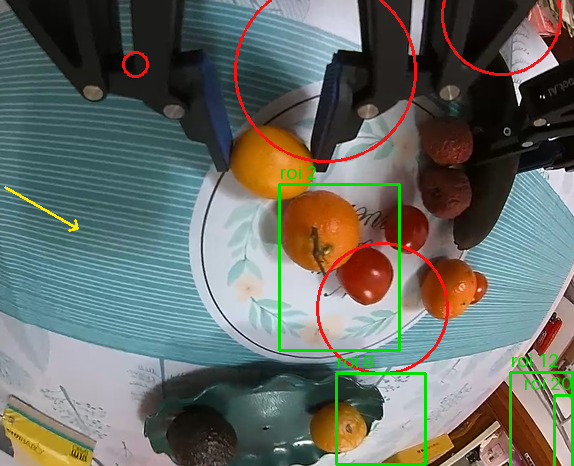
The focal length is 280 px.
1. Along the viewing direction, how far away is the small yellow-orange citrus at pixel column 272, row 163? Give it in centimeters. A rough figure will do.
Approximately 11 cm
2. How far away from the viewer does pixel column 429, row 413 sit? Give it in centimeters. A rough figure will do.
Approximately 35 cm
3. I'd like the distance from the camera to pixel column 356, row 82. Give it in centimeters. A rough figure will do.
Approximately 7 cm
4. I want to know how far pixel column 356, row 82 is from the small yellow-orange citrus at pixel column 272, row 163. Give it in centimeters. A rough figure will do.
Approximately 5 cm
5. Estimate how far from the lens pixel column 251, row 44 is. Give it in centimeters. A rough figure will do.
Approximately 11 cm
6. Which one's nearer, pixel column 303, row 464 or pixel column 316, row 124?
Pixel column 316, row 124
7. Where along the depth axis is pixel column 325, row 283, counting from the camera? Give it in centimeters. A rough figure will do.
Approximately 17 cm
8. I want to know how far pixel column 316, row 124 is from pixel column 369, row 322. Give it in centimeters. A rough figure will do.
Approximately 16 cm
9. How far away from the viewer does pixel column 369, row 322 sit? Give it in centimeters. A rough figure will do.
Approximately 20 cm
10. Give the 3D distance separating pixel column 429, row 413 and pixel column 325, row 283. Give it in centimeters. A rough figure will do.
Approximately 38 cm
